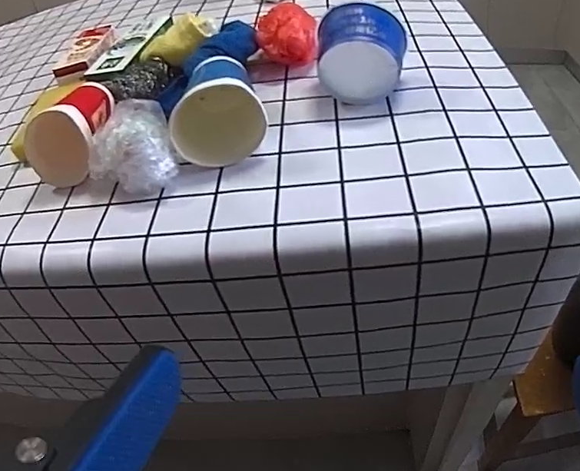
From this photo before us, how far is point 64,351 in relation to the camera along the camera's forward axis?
1.325ft

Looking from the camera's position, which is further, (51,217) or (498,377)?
(498,377)

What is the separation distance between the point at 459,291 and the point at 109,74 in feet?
1.301

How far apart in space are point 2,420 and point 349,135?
1411 millimetres

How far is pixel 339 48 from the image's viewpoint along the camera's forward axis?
349 millimetres

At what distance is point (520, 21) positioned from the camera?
1.834 m

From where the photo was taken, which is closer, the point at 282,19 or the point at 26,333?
the point at 26,333

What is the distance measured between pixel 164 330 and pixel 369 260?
0.179 meters

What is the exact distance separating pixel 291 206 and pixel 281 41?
0.615 feet

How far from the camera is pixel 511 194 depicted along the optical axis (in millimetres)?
299

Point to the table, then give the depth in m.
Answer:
(386, 166), 0.337 m

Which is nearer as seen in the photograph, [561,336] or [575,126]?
[561,336]

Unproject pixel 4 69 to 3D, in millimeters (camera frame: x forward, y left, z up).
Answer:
(625, 476, 254)

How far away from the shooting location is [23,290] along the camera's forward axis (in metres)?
0.335

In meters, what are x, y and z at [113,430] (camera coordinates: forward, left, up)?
(0.084, 0.037, -0.039)

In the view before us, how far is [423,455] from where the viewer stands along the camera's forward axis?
826mm

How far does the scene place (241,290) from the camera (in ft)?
1.072

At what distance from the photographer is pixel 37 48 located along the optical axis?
649 mm
